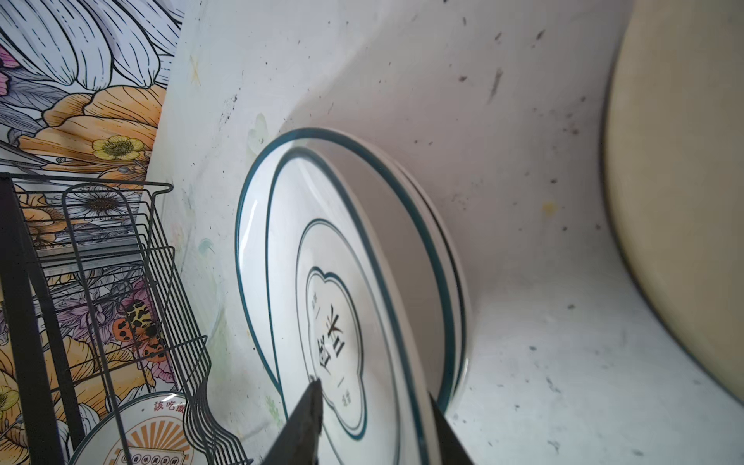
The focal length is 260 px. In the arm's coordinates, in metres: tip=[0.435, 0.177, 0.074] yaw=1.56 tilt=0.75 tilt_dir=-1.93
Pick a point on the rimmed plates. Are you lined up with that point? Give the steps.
Rimmed plates: pixel (342, 306)
Spot straight below the gripper: (436, 327)
Offset right in the image ≈ -0.024 m
Offset up in the image ≈ 0.020 m
Image right, in the arm's axes = (cos(yaw), sin(yaw)) = (cos(1.56), sin(1.56)) = (0.011, 1.000)
Image up, in the arm's axes = (-sin(yaw), cos(yaw)) = (-1.000, 0.011)
Move = offset right × image right + offset up × image up = -0.024 × (0.011, 1.000) + 0.020 × (-1.000, 0.011) = (-0.020, -0.024) m
Target = tip + move = (0.435, 0.177) + (-0.020, -0.024) = (0.415, 0.153) m
Length of the move = √((-0.020)² + (-0.024)²) = 0.031 m
Lined up (within 0.02 m)? 0.031 ≥ 0.02, so no
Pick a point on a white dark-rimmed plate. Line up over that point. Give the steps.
White dark-rimmed plate: pixel (334, 334)
Spot straight below the gripper: (436, 327)
Offset right in the image ≈ -0.031 m
Offset up in the image ≈ 0.005 m (as if seen from straight overhead; perspective puts the point's pixel below the landing spot)
Image right, in the arm's axes = (cos(yaw), sin(yaw)) = (cos(1.56), sin(1.56)) = (0.011, 1.000)
Image up, in the arm's axes = (-sin(yaw), cos(yaw)) = (-1.000, 0.011)
Move = offset right × image right + offset up × image up = -0.031 × (0.011, 1.000) + 0.005 × (-1.000, 0.011) = (-0.005, -0.031) m
Target = tip + move = (0.435, 0.177) + (-0.005, -0.031) = (0.430, 0.146) m
Length of the move = √((-0.005)² + (-0.031)²) = 0.031 m
Already lined up (within 0.02 m)? 0.031 ≥ 0.02, so no
